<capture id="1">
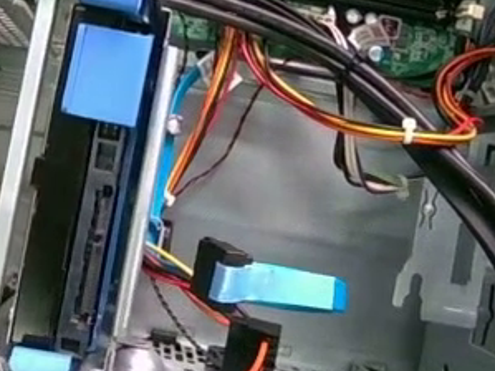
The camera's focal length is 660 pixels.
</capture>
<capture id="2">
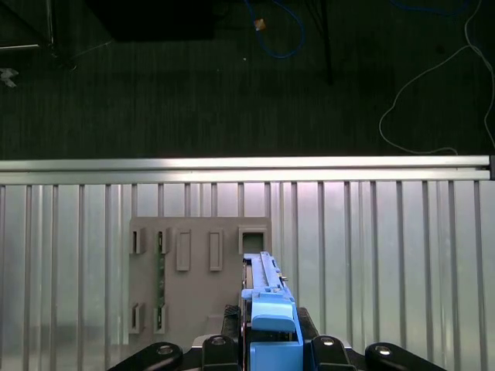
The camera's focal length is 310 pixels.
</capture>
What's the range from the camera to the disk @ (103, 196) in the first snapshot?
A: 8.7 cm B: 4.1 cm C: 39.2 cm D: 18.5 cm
D
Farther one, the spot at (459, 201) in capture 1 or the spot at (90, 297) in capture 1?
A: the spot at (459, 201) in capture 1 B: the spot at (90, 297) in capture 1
A
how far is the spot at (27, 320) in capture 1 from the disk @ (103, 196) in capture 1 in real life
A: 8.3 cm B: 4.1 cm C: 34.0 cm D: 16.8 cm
B
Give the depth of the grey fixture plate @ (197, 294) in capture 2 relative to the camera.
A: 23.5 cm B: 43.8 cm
B
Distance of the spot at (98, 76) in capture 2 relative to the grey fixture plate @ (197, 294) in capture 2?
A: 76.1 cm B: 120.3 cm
B
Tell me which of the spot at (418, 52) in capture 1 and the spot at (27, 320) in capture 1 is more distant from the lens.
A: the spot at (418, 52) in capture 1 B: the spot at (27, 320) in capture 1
A
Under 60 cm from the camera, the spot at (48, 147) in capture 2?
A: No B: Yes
A
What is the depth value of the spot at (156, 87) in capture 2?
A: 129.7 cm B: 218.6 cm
A
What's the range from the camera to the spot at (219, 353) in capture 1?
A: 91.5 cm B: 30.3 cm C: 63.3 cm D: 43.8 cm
B
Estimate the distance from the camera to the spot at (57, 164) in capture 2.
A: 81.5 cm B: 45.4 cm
B
